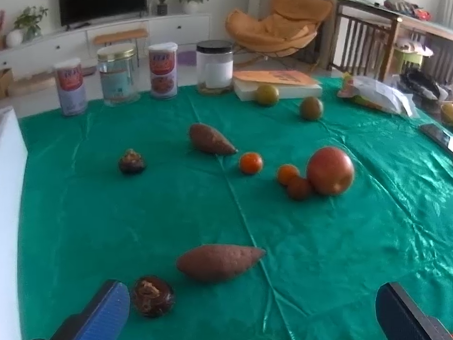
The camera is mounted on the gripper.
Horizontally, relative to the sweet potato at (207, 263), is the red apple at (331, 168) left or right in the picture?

right

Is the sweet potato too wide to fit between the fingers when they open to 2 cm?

Yes

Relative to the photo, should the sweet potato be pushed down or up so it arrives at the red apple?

up

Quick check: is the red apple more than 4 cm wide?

Yes

